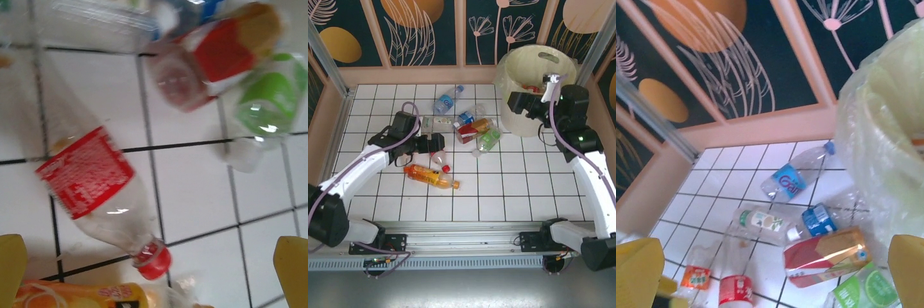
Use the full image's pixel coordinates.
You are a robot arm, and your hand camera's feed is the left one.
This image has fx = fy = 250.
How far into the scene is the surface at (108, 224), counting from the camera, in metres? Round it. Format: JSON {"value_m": 0.19}
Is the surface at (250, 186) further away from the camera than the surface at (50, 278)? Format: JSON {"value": true}
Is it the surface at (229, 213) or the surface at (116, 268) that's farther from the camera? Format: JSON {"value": "surface at (229, 213)"}
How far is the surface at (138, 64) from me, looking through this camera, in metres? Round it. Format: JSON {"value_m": 0.26}
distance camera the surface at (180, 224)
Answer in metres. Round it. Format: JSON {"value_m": 0.27}
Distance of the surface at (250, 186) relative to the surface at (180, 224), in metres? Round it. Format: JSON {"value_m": 0.11}
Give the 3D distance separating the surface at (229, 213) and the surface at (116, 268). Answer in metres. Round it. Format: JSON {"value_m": 0.14}
